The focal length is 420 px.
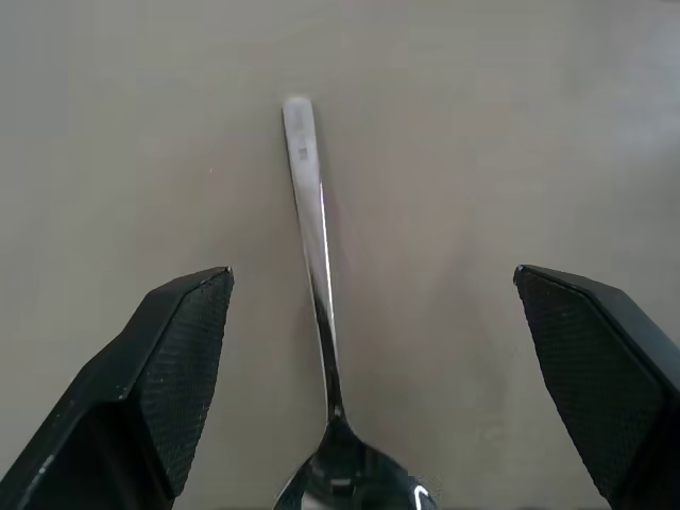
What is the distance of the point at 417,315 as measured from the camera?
0.364 ft

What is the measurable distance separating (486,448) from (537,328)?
2.8cm

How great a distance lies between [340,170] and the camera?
0.13 m

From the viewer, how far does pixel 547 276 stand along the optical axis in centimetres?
8.8

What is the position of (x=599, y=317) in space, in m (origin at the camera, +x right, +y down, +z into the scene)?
(0.043, 0.010, 0.070)

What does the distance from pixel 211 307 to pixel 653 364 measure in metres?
0.08

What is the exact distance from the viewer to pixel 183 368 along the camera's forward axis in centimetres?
7.2

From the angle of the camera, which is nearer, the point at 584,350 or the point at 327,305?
the point at 584,350

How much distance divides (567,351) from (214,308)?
2.79 inches

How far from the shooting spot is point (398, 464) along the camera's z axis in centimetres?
8.7

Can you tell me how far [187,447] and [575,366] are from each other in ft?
0.23

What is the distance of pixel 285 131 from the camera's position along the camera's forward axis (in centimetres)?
13.7

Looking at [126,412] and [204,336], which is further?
[204,336]

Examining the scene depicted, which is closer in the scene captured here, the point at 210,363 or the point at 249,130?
the point at 210,363

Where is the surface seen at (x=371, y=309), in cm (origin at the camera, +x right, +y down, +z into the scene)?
(0.8, 1.4, 11.2)

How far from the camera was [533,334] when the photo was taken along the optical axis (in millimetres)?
95

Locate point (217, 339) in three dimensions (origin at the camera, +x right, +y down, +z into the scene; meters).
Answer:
(-0.027, 0.018, 0.093)

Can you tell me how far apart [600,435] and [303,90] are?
0.13 metres

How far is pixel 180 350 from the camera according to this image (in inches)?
2.81

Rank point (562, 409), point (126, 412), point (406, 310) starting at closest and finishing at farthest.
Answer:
point (126, 412) → point (562, 409) → point (406, 310)

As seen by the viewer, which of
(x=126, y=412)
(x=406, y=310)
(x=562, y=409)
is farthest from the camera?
(x=406, y=310)

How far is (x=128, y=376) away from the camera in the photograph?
2.37 inches
